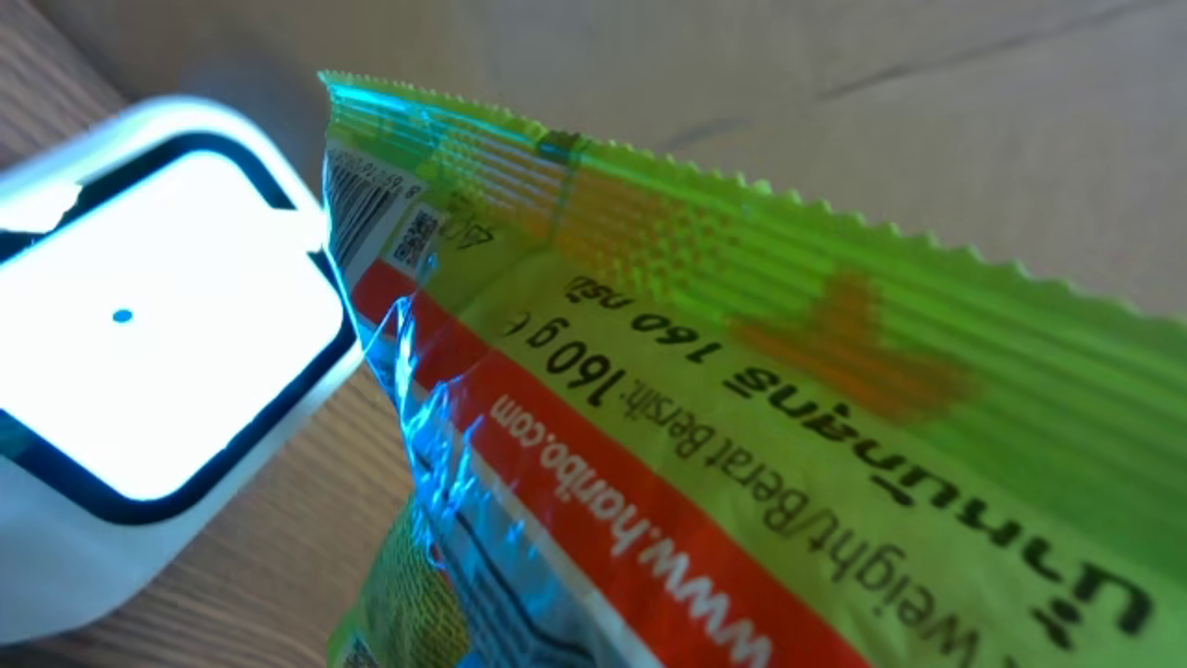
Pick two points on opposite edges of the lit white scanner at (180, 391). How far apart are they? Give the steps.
Actual size: about 10.0 cm
Endpoints: (180, 97), (180, 550)
Size in pixels = 550 - 97 = 453 px
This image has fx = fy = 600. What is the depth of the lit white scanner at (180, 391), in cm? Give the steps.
Distance = focal length * actual size / size in pixels = 600 * 10.0 / 453 = 13.2 cm
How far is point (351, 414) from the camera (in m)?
0.264
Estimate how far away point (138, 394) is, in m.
0.124
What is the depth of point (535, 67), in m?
0.208
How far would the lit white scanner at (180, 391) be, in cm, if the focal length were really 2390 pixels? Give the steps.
Distance = focal length * actual size / size in pixels = 2390 * 10.0 / 453 = 52.8 cm
